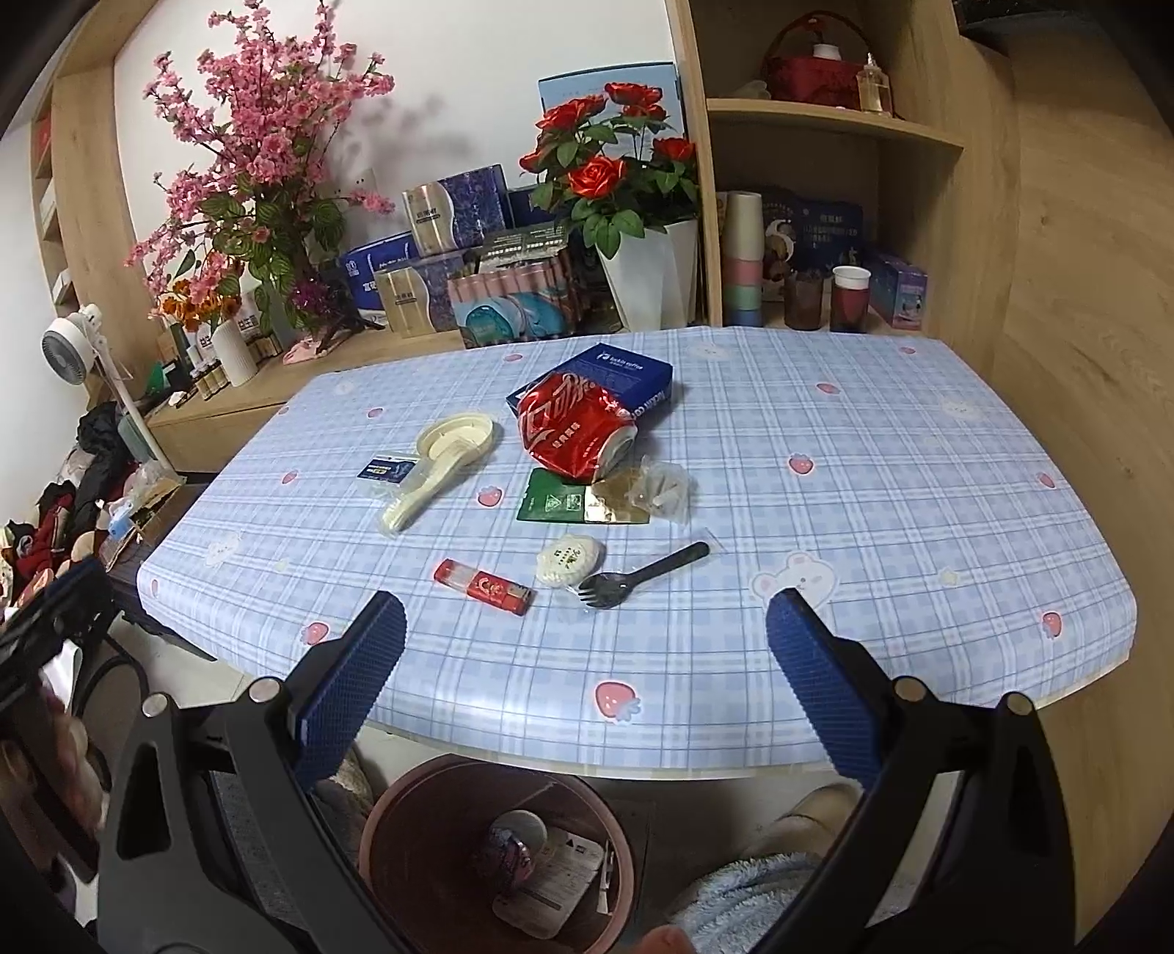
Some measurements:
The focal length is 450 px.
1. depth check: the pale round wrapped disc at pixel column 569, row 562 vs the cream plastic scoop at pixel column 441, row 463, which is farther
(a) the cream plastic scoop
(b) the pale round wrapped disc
a
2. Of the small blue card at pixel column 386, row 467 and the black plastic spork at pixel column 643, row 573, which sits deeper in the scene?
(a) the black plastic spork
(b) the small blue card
b
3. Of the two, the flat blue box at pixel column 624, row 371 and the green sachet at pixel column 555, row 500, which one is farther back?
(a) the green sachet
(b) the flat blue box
b
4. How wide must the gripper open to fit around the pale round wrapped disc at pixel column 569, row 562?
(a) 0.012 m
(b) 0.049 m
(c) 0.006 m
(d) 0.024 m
b
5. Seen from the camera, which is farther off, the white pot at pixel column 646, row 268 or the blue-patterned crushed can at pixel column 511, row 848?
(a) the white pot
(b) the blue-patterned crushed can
a
